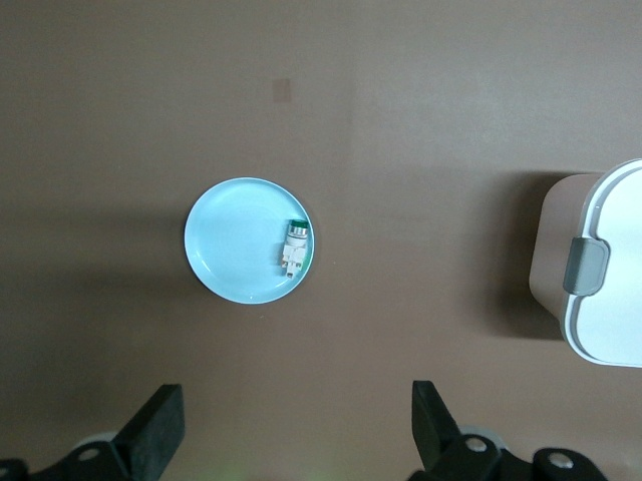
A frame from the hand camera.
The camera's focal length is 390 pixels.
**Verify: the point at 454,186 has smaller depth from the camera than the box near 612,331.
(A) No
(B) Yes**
(A) No

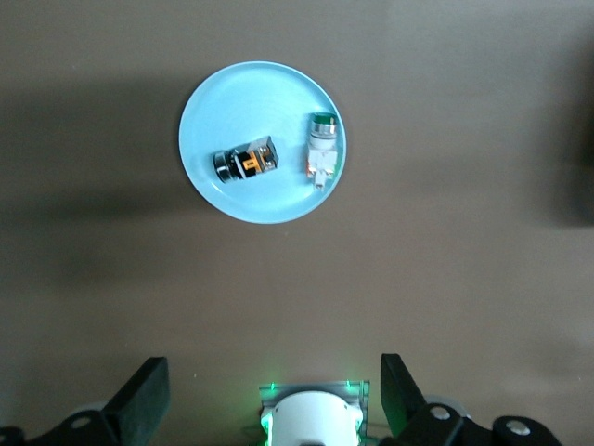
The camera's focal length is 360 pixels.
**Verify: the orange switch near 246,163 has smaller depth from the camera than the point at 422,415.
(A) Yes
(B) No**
(B) No

